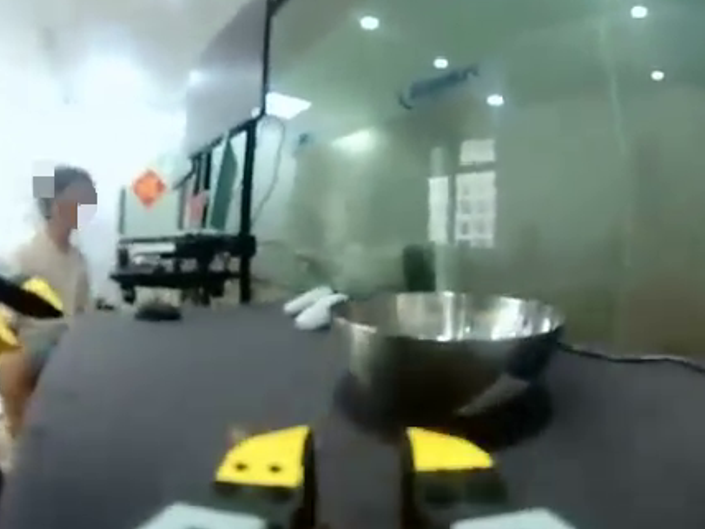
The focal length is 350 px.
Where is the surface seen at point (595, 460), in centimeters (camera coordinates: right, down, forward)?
(17.1, 13.8, 17.0)

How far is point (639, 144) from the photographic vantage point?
1.222ft

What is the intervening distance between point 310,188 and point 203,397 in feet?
3.094

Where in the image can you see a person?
(61, 249)

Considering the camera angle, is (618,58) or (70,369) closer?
(70,369)

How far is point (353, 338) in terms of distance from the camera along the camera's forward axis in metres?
0.225

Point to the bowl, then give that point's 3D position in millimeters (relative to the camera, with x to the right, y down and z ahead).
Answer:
[448,343], at (54, 44, 184)

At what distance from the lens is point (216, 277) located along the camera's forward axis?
163.2 centimetres

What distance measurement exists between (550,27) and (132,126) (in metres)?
4.099

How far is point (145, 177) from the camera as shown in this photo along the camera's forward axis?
3326 mm

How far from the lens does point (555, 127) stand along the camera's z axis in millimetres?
497

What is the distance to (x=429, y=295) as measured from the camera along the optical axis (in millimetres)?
370

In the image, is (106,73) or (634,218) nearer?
(634,218)

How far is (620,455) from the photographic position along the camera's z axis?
166 millimetres

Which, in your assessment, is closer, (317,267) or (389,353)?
(389,353)

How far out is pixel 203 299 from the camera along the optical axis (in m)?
1.633

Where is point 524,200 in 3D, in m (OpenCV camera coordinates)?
(0.311, -0.118, 0.565)

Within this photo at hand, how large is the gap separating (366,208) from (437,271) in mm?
284

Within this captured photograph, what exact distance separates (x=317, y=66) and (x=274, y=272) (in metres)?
0.821
